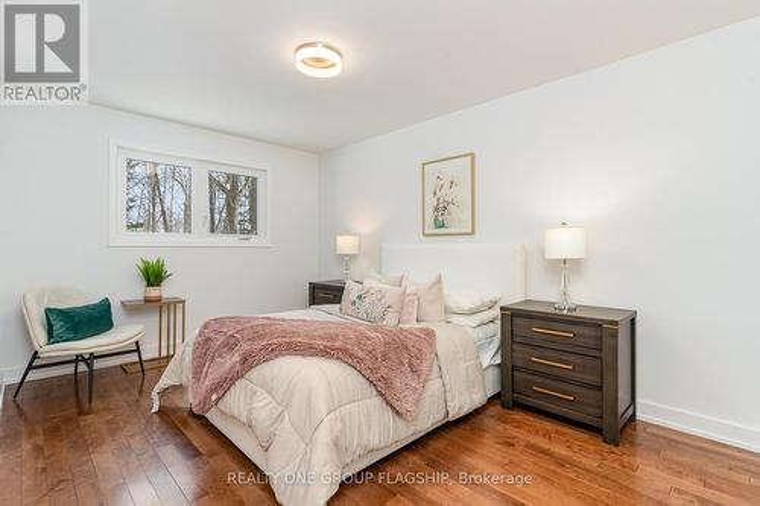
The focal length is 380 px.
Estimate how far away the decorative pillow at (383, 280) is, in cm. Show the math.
Opposite edges: (364, 278), (403, 282)
True size ≈ 35.4 cm
Size in the image = √((403 − 364)² + (282 − 278)²) = 39 px
Depth = focal length × true size / size in the image = 380 × 35.4 / 39 = 344.9 cm
